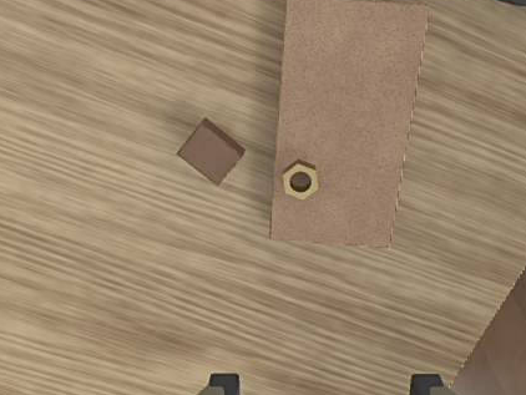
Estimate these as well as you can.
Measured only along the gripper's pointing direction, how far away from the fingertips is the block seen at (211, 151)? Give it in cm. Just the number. 18.1
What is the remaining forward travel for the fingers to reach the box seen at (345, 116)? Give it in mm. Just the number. 175
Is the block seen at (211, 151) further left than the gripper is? Yes
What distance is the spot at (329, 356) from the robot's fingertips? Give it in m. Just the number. 0.244
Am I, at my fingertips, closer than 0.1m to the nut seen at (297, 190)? No
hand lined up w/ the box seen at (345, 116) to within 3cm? No
